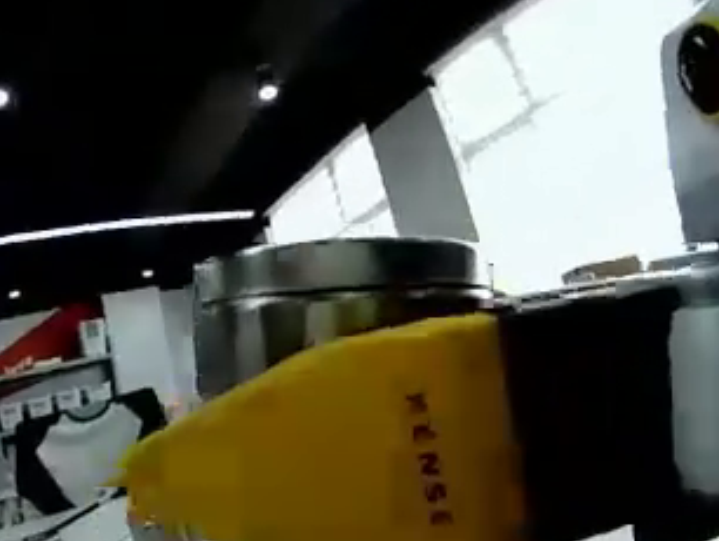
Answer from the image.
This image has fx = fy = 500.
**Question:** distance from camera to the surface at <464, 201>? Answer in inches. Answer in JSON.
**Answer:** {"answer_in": 113.9}

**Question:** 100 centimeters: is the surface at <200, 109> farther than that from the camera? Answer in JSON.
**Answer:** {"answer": true}

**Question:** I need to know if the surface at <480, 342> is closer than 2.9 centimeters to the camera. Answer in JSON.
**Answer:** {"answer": false}

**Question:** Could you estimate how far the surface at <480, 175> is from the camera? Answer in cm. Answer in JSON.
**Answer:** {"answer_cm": 285.6}

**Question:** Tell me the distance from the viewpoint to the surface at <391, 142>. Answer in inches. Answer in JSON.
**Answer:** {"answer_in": 131.8}

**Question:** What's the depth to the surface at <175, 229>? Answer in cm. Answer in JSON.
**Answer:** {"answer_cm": 497.4}

